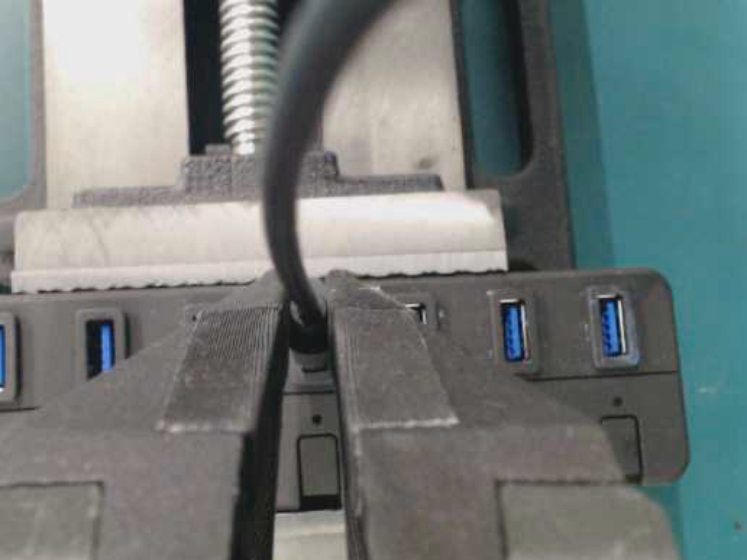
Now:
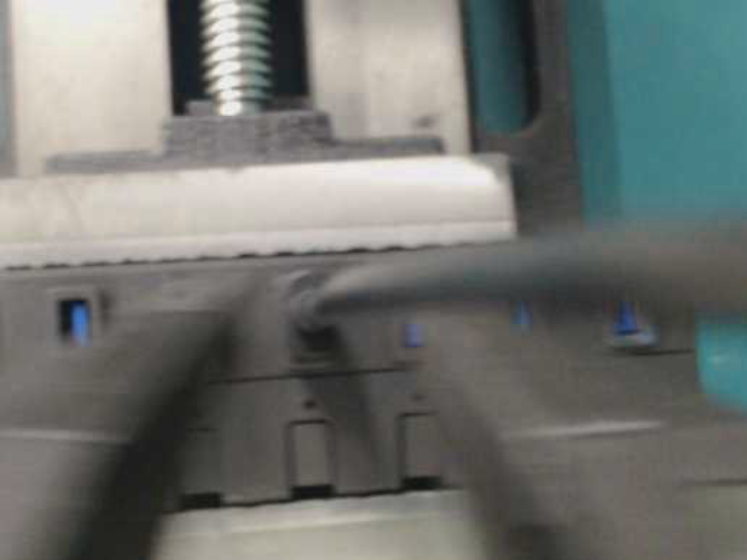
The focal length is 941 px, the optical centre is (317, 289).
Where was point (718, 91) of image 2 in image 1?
[699, 140]
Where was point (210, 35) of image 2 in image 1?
[228, 84]
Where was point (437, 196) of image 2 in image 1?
[436, 228]
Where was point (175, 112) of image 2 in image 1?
[194, 152]
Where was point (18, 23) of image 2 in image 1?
[50, 73]
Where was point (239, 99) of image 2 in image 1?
[252, 140]
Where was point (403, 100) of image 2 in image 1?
[404, 144]
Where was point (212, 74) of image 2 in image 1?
[229, 119]
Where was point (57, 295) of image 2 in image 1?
[85, 316]
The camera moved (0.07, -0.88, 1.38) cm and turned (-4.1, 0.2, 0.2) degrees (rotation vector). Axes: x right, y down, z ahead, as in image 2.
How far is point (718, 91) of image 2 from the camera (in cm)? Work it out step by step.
Match in image 1: (699, 140)
Lens distortion: small
Corrected for the turn = (699, 140) rotated by (4.1, -0.2, -0.2) degrees = (700, 69)
Shift in y = 69 − 91 = -22 px
Pixels from centre = 69 − 289 = -220 px
Depth = (focal length × move down − pixels from centre × move ahead) ÷ shift = (941 × (-0.88) − (-220) × 1.38) ÷ (-22) = (-828.08 − (-303.6)) ÷ (-22) = -524.48 ÷ (-22) = 23.8 cm
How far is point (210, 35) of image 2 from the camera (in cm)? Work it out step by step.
Match in image 1: (228, 84)
Lens distortion: small
Corrected for the turn = (228, 84) rotated by (4.1, -0.2, -0.2) degrees = (222, 12)
Shift in y = 12 − 35 = -23 px
Pixels from centre = 12 − 289 = -277 px
Depth = (focal length × move down − pixels from centre × move ahead) ÷ shift = (941 × (-0.88) − (-277) × 1.38) ÷ (-23) = (-828.08 − (-382.26)) ÷ (-23) = -445.82 ÷ (-23) = 19.4 cm
